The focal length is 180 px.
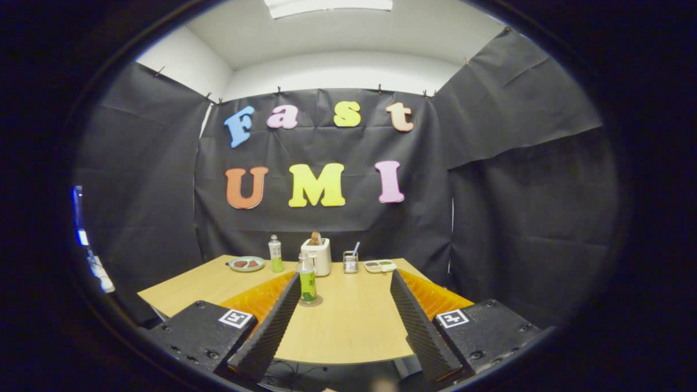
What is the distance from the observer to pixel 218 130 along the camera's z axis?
1.103 meters

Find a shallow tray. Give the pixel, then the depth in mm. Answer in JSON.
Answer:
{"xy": [379, 266], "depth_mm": 848}

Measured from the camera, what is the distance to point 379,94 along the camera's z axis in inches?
47.38

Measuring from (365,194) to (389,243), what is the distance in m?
0.383

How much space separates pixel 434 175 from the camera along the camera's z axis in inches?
44.35

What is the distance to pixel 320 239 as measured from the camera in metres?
0.912

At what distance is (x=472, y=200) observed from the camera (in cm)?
91.1

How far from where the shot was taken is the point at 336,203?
1.105 m

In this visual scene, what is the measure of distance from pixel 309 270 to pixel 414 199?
0.850 metres

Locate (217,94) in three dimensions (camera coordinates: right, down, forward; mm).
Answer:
(-1267, -1139, 1137)

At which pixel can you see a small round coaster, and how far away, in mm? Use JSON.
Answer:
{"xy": [312, 303], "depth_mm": 512}

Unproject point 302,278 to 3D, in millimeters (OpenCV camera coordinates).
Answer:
(-147, 301, 520)

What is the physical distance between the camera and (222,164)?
1074mm

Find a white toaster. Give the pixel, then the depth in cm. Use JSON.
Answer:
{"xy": [320, 257], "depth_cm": 77.7}

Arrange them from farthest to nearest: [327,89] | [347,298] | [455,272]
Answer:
1. [327,89]
2. [455,272]
3. [347,298]

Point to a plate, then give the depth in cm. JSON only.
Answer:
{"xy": [247, 264], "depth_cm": 81.2}

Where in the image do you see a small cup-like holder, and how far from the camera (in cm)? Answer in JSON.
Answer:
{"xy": [351, 262], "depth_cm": 84.6}

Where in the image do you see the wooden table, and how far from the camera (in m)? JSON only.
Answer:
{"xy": [349, 327], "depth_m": 0.379}

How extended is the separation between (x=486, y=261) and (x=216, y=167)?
6.193ft

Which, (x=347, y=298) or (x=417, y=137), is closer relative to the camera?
(x=347, y=298)

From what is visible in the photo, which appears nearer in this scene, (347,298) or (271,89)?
(347,298)

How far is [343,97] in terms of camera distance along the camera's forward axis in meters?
1.179

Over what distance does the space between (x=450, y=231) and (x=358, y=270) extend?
2.282 feet
